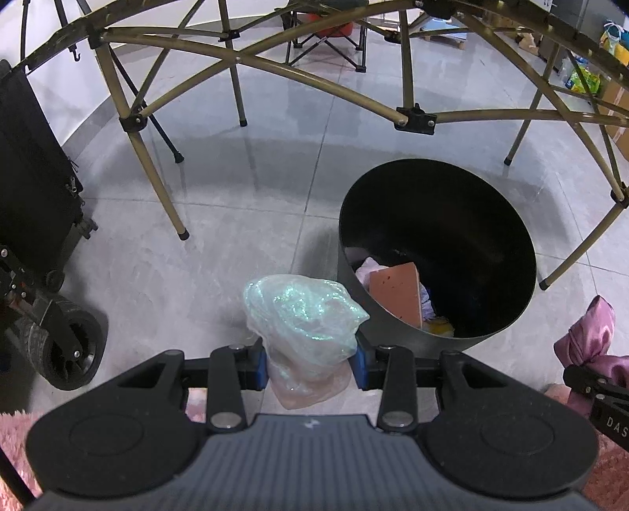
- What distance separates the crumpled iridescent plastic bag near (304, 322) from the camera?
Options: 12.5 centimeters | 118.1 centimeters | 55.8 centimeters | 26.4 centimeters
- 12.5 centimeters
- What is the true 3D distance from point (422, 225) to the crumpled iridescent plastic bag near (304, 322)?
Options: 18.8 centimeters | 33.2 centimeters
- 33.2 centimeters
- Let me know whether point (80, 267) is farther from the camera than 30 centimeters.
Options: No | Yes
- Yes
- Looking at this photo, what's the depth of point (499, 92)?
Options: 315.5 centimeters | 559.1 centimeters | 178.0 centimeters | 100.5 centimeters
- 100.5 centimeters
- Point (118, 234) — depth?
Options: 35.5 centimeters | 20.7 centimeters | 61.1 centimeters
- 61.1 centimeters
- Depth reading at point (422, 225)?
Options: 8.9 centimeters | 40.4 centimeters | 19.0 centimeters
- 40.4 centimeters
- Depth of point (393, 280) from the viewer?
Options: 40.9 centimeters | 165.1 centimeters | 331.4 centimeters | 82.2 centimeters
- 40.9 centimeters
